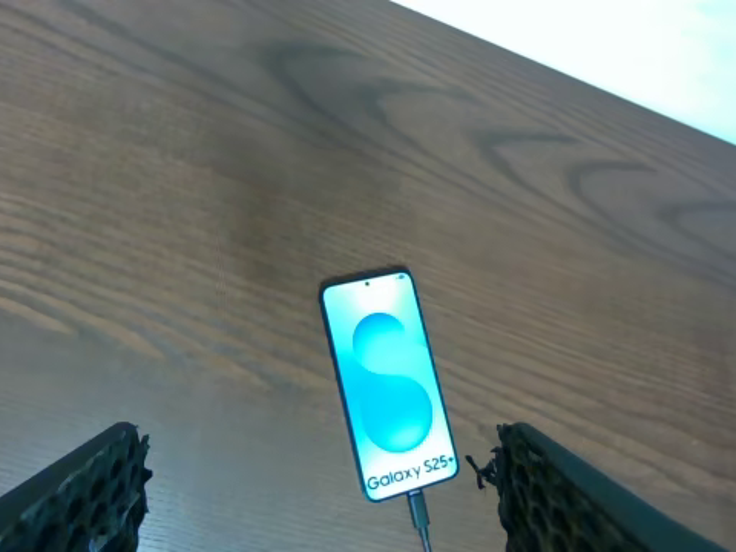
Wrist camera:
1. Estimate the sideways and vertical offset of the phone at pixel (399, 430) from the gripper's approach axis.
2.3 inches right; 7.3 inches down
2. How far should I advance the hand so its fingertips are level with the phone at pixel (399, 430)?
8.0 inches
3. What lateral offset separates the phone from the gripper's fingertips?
2.3 inches right
